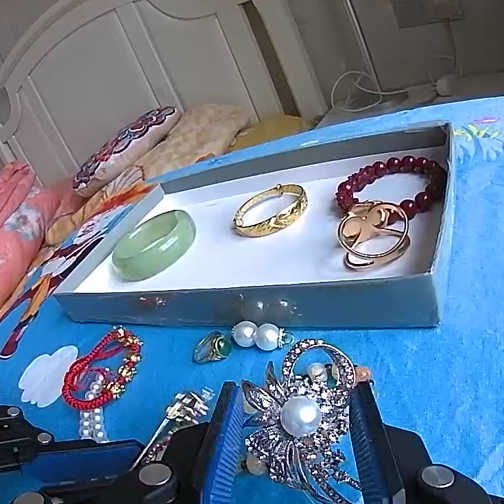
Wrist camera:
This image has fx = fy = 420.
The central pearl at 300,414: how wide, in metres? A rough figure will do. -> 0.01 metres
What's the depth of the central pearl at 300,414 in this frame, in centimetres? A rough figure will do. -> 11 centimetres
